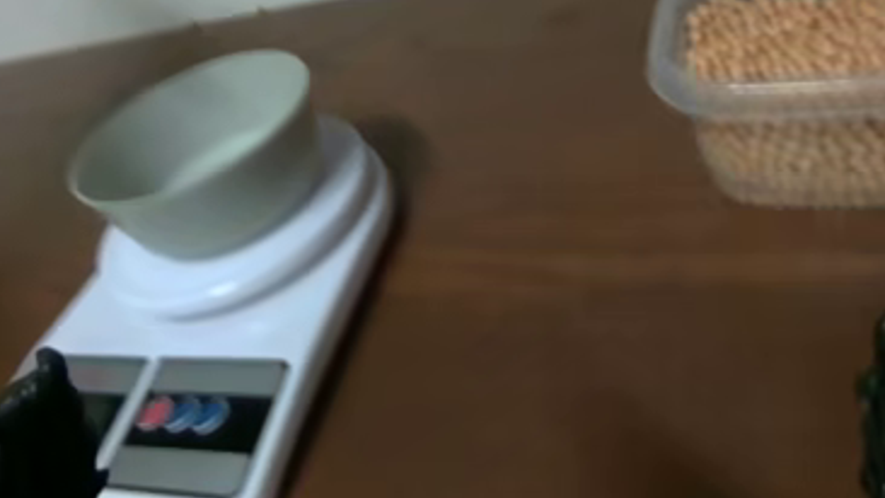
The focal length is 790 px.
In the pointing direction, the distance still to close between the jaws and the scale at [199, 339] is 202 mm.
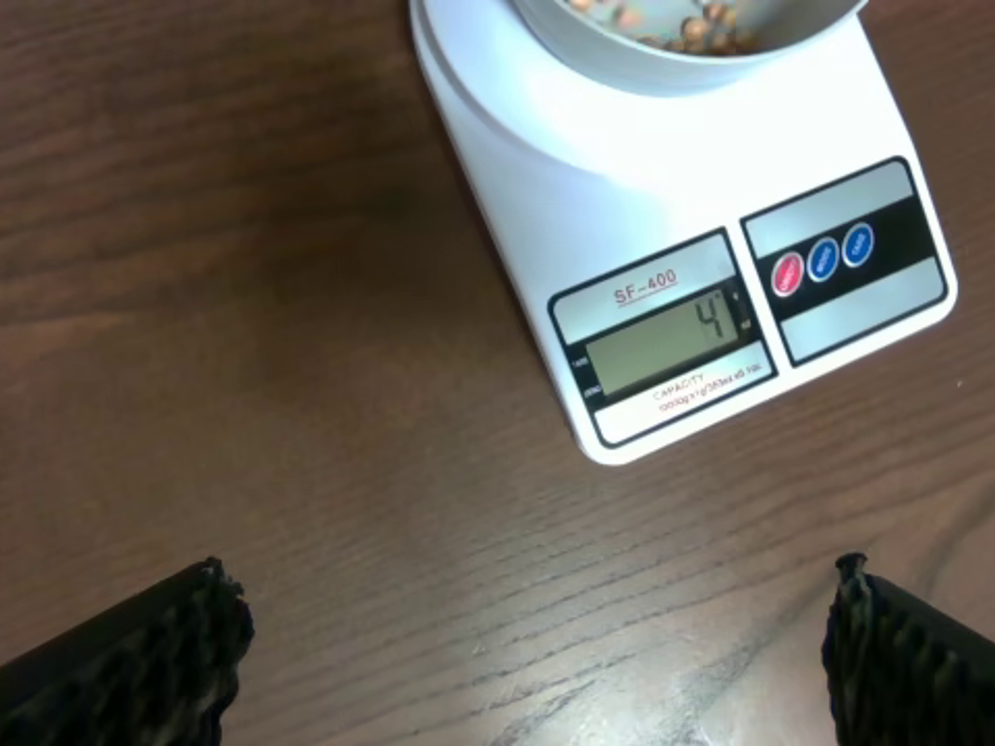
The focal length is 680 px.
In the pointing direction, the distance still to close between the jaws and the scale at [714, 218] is 159 mm.
